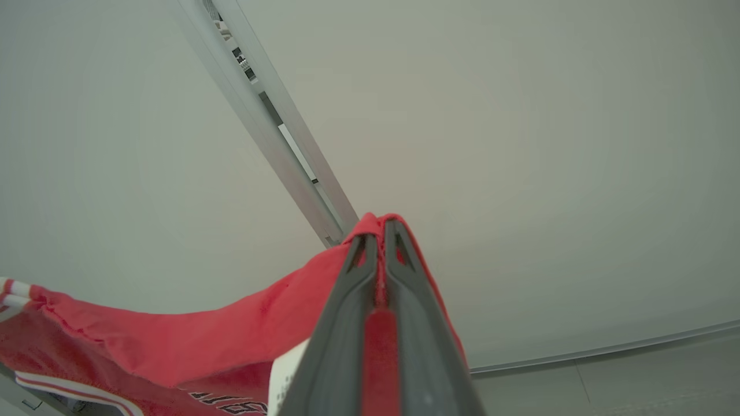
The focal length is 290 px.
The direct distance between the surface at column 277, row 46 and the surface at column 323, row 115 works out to 10.5 cm.
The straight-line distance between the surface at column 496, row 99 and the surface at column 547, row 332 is 45.2 cm.
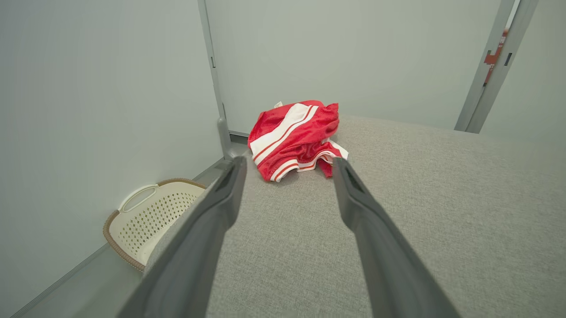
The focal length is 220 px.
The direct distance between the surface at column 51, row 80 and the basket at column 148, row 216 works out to 41.2 cm.
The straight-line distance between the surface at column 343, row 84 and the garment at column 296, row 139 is 54.3 cm.
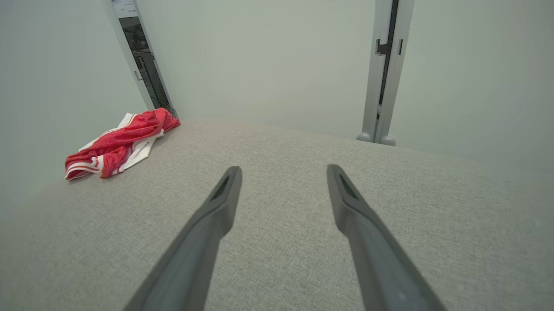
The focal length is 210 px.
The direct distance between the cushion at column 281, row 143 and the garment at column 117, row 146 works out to 30.5 cm.
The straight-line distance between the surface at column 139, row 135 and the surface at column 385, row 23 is 61.7 cm.
